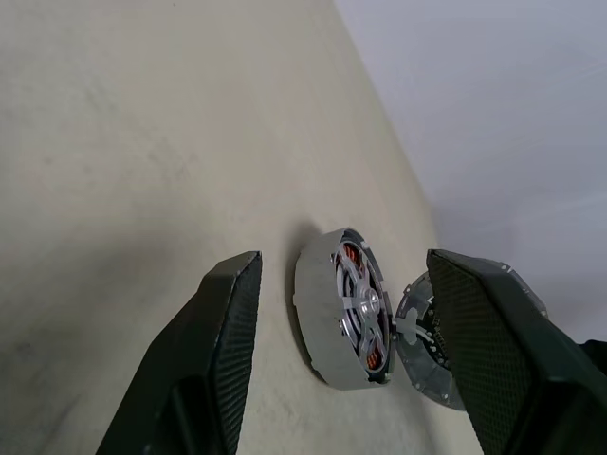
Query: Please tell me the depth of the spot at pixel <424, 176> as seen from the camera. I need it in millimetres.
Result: 795 millimetres
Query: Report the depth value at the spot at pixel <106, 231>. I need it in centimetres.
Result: 11 centimetres
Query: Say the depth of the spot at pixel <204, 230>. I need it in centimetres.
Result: 15 centimetres
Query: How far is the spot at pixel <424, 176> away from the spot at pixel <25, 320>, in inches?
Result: 31 inches
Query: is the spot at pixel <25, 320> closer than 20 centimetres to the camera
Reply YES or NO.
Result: YES
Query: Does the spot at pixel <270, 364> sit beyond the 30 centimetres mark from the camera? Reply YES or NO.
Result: NO
